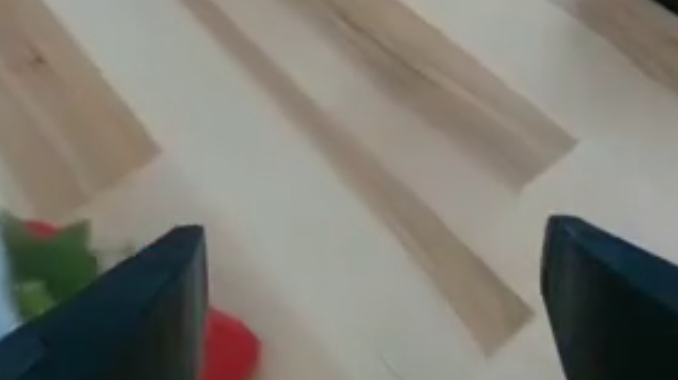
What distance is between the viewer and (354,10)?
0.792 ft

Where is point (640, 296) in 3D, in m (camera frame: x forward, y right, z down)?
(0.083, 0.031, 0.011)

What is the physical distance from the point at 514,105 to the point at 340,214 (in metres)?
0.058

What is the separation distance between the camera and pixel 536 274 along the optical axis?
190mm

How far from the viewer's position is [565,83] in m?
0.219

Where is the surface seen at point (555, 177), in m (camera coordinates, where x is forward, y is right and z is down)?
(0.203, 0.055, -0.004)

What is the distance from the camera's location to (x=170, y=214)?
0.682 ft

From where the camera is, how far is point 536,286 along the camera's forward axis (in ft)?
0.618

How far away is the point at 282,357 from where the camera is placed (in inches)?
7.27

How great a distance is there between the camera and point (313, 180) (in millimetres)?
209

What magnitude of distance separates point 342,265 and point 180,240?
3.87 inches

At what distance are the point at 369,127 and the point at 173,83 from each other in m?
0.062

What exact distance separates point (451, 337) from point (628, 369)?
0.098 metres

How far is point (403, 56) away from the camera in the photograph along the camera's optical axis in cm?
23.0

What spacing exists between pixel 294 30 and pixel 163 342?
0.169 meters

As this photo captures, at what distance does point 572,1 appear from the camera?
0.772 feet

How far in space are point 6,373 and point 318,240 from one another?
0.450ft

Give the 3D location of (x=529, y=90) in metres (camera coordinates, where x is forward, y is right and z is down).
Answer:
(0.219, 0.052, -0.028)
